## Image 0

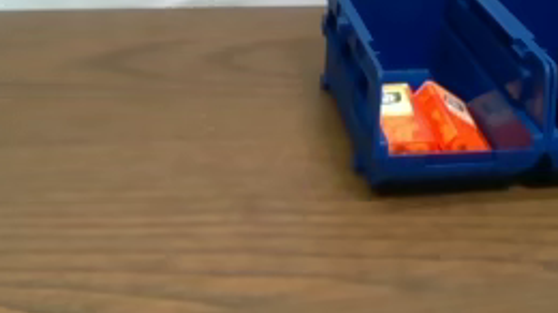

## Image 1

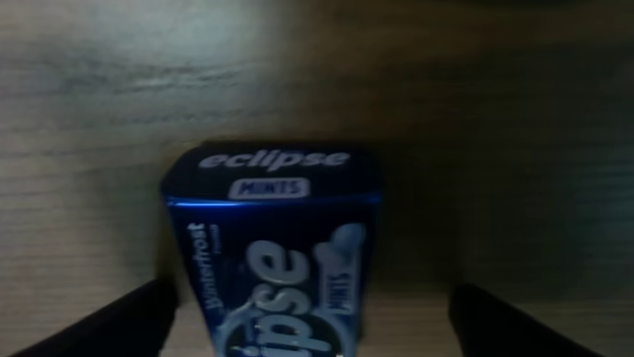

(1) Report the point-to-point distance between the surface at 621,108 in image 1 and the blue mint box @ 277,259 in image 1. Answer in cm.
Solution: 7.9
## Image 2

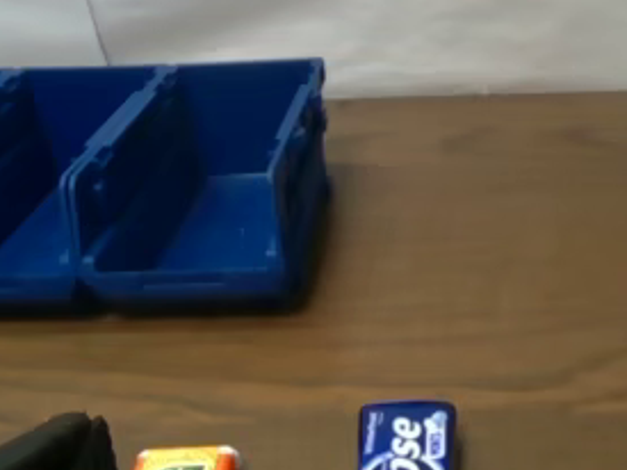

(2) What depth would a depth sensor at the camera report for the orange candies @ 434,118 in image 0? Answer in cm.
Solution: 41.5
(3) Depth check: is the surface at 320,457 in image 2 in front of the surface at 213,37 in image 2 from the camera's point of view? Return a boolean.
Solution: True
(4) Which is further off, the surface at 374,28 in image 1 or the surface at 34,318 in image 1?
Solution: surface at 34,318 in image 1
